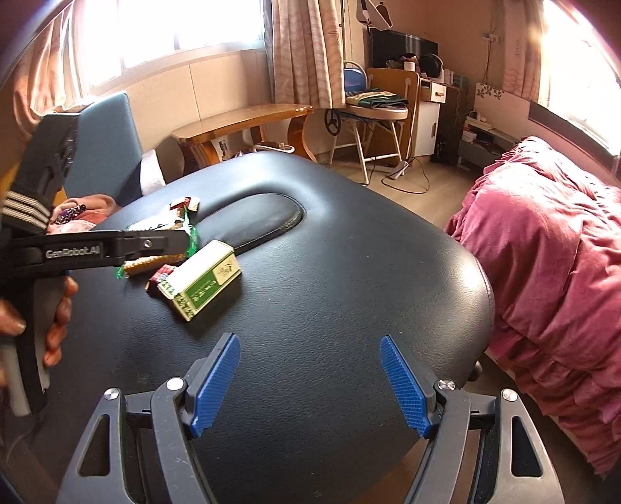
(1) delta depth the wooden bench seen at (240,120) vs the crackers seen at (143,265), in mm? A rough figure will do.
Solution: 490 millimeters.
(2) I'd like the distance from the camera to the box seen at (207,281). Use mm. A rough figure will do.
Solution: 191 millimeters.
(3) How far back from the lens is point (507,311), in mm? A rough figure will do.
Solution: 334 millimeters.
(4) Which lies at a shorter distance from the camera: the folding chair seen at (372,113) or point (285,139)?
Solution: The folding chair seen at (372,113).
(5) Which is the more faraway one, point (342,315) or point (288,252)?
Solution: Point (288,252).
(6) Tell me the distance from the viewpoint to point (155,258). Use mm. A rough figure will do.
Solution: 228 millimeters.
